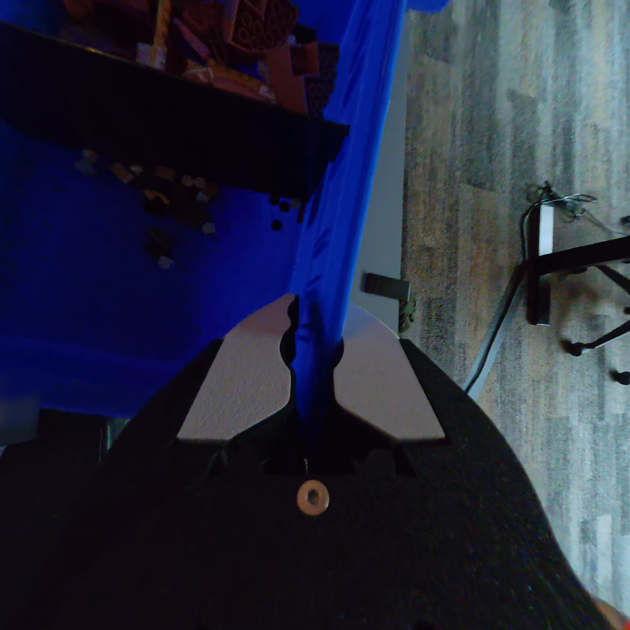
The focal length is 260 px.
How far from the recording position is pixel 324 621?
0.120ft

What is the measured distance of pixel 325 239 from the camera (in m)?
0.127

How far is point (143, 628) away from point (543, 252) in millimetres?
1623

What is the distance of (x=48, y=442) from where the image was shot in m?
0.217

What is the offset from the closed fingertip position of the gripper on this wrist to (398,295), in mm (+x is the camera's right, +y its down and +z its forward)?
(80, -8, 103)

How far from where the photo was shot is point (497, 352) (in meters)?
1.166

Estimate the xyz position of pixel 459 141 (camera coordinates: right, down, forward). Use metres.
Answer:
(0.624, -0.752, 1.143)

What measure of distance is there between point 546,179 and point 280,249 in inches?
66.78

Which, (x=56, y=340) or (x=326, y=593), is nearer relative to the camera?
(x=326, y=593)

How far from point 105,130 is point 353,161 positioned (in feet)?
0.460

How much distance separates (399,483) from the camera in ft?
0.168

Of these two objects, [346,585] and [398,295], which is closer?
[346,585]

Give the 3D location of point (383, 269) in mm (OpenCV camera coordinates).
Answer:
(64, -42, 244)

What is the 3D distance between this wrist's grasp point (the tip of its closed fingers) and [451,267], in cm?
114.6

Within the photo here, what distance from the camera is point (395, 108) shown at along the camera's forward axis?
0.253 meters

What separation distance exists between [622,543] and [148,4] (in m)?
2.471

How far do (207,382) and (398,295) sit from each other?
0.205 m

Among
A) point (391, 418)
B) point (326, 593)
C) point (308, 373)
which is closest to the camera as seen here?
point (326, 593)

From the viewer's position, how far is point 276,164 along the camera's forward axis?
0.511 feet

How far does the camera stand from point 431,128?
43.48 inches

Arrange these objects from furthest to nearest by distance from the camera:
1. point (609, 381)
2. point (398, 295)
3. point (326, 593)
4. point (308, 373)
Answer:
point (609, 381)
point (398, 295)
point (308, 373)
point (326, 593)

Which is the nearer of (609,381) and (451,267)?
(451,267)

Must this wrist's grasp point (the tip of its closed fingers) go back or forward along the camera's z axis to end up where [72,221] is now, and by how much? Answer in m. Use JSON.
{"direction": "forward", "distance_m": 0.024}

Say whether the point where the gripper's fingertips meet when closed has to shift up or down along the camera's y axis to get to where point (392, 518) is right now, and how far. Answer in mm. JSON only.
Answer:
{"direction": "down", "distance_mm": 46}

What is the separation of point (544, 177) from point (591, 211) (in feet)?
1.141

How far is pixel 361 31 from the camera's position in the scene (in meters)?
0.151

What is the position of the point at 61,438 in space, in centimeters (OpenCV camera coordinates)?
(-21.0, 10.2, 22.0)
